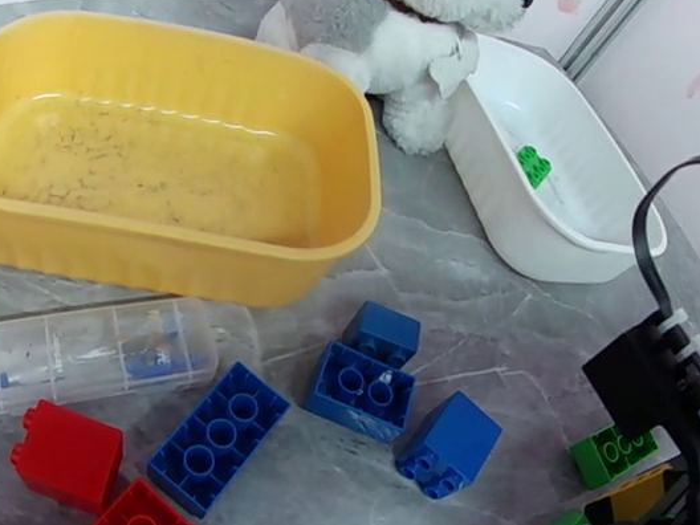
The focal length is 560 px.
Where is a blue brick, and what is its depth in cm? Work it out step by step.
Position in the image: (200, 458)
Edges: (188, 416), (245, 462)
Size in pixels = sqrt((245 - 188)**2 + (462 - 416)**2) = 73 px
True size ~ 3.1 cm
Depth = focal length * true size / size in pixels = 560 * 3.1 / 73 = 23.8 cm
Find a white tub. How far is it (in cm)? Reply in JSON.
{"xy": [562, 231], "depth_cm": 33.7}
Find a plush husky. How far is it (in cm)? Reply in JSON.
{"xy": [397, 12], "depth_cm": 30.1}
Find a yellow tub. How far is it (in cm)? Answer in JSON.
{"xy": [98, 147], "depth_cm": 28.7}
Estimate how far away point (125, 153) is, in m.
0.294
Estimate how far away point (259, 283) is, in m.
0.257
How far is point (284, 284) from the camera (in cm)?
26.3
